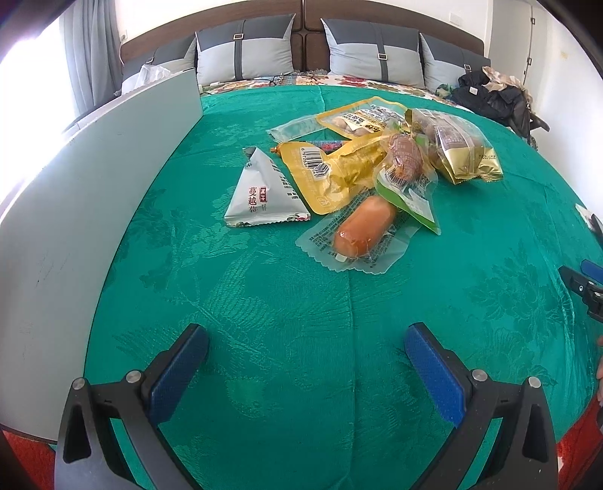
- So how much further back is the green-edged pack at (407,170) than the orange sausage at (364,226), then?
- 2 cm
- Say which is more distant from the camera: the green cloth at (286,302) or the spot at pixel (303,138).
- the spot at pixel (303,138)
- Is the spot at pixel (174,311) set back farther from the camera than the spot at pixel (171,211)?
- no
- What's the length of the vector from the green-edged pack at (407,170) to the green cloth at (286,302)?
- 13 cm
